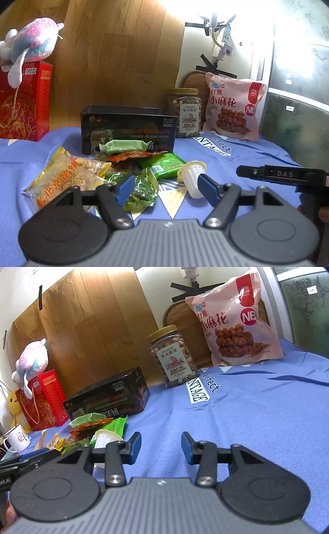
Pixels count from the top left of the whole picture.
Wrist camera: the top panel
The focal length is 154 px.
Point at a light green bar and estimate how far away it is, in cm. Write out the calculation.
Location: (123, 146)
Endpoints: (99, 149), (146, 143)
Size in pixels = √((146 - 99)² + (149 - 143)²) = 47 px
Real size ≈ 8.3 cm
Depth = focal length × real size / size in pixels = 154 × 8.3 / 47 = 27.2 cm
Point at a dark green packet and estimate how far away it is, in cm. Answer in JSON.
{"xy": [162, 164], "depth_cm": 25.8}
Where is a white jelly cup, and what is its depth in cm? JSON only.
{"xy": [192, 177], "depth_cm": 21.6}
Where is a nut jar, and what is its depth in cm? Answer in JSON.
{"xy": [186, 113], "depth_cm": 45.9}
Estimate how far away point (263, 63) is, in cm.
57.2
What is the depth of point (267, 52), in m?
0.534
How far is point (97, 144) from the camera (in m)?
0.282
